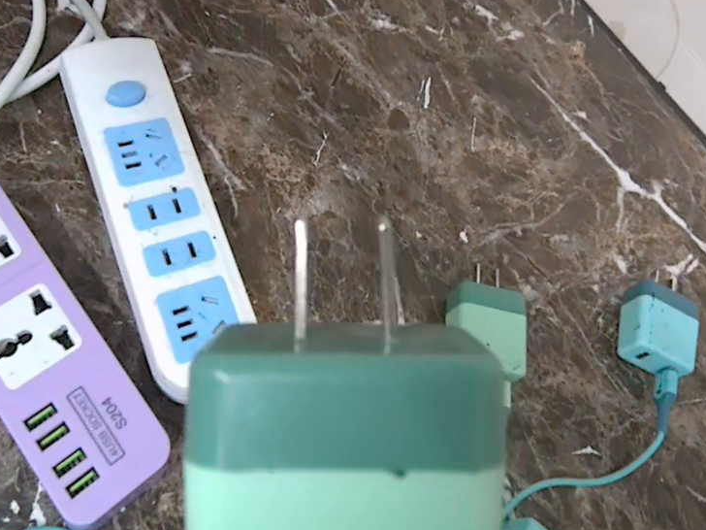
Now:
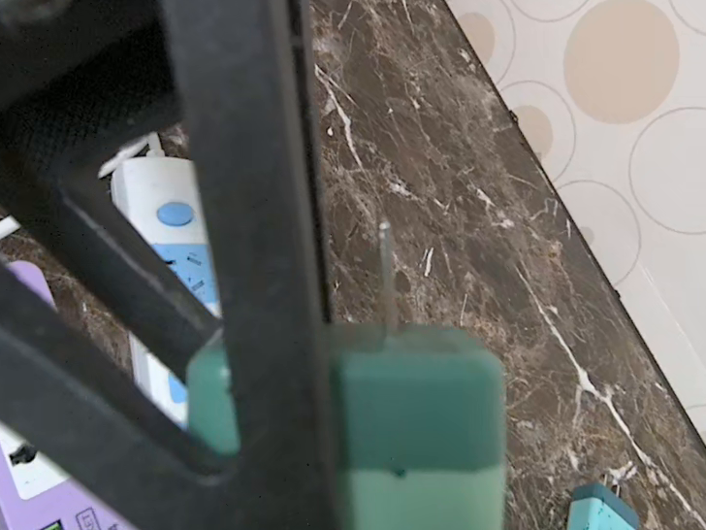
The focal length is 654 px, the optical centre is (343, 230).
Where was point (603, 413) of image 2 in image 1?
[652, 210]
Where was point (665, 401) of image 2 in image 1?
out of view
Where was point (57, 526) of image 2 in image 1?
[50, 409]
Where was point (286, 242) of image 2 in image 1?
moved
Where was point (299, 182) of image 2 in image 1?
moved
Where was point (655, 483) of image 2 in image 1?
out of view
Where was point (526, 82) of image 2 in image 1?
out of view
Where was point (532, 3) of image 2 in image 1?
out of view
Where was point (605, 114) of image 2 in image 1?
out of view
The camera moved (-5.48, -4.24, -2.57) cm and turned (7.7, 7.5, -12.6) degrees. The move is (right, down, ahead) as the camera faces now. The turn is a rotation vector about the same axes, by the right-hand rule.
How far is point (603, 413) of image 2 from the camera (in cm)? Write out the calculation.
Match in image 1: (652, 210)
Lens distortion: small, but non-square pixels can throw off triangulation
Estimated depth ≈ 51.7 cm
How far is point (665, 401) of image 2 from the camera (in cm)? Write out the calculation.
Match in image 1: out of view, so can't triangulate
Estimated depth ≈ 56.4 cm
